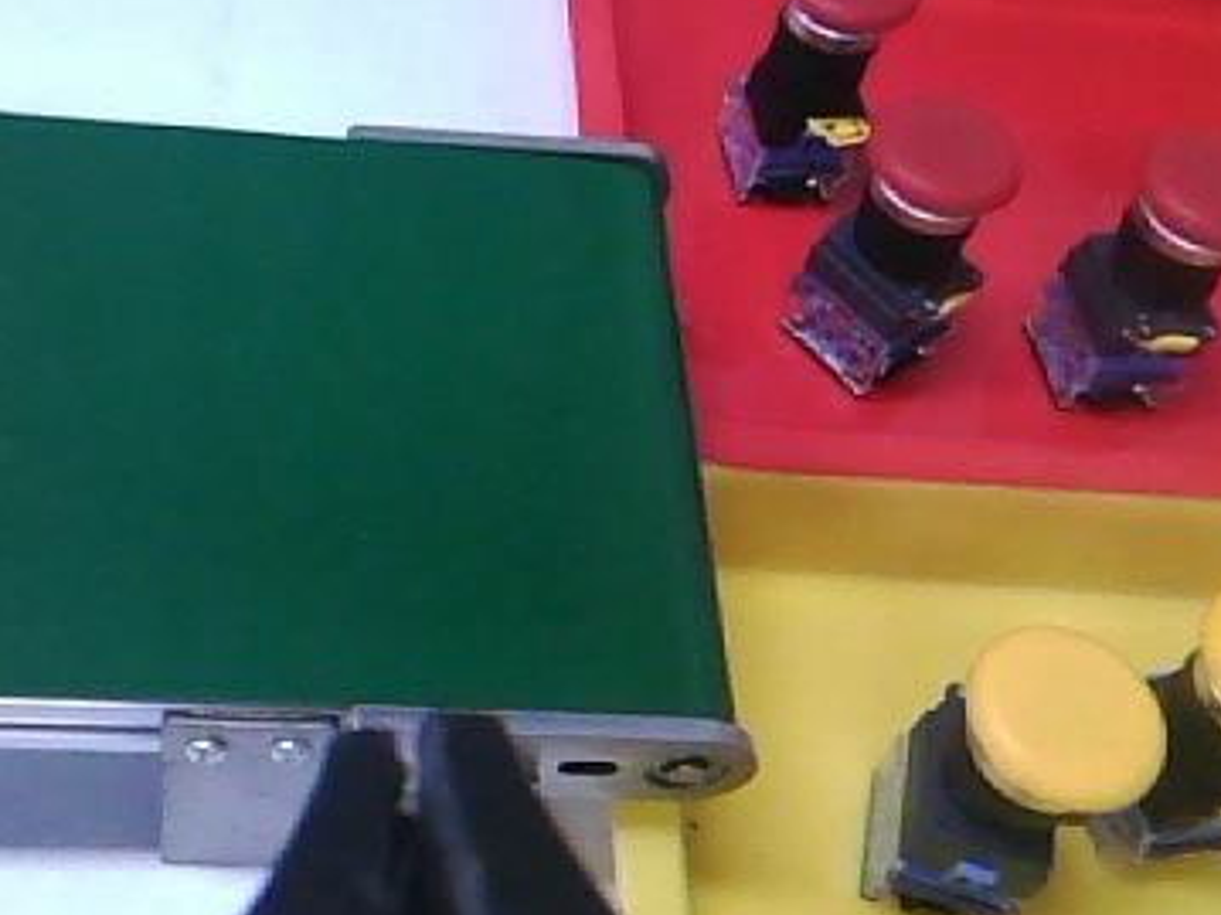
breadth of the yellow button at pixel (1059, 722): 37 millimetres
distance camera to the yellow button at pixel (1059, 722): 318 millimetres
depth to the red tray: 569 millimetres
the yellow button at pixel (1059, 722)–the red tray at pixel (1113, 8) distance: 336 millimetres
